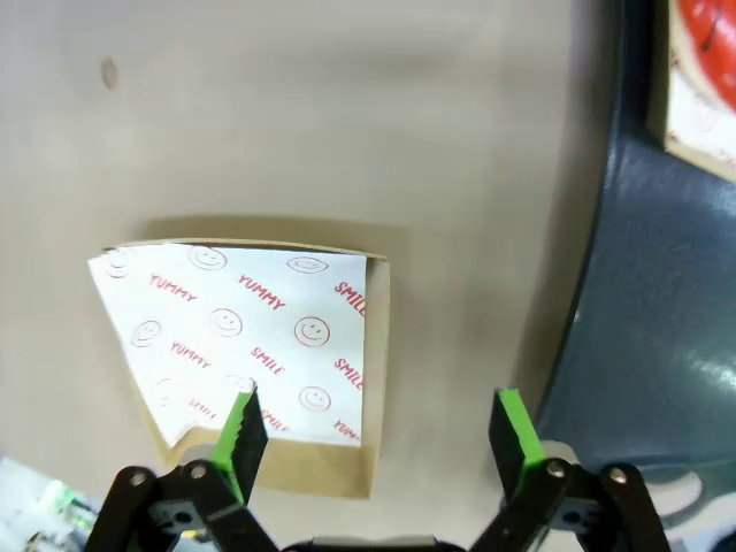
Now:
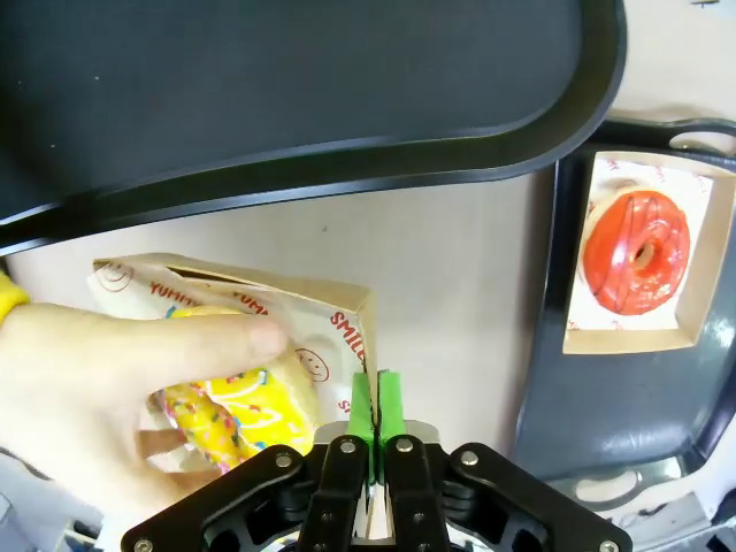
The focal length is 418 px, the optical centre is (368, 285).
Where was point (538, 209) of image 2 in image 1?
out of view
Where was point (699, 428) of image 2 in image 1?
out of view
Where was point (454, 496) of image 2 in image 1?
on the gripper
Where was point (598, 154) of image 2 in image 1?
out of view
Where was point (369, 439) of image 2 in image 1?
on the gripper
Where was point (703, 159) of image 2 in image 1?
out of view
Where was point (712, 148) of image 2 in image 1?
out of view
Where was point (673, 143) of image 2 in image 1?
out of view
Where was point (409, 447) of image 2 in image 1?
on the gripper
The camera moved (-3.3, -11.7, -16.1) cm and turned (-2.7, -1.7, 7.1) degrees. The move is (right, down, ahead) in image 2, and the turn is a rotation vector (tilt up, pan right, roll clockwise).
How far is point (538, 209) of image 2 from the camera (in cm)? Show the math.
Same point in image 1: out of view, so can't triangulate
Depth by eye ≈ 27.2 cm
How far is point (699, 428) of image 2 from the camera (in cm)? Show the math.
Same point in image 1: out of view, so can't triangulate
Depth by eye ≈ 36.4 cm
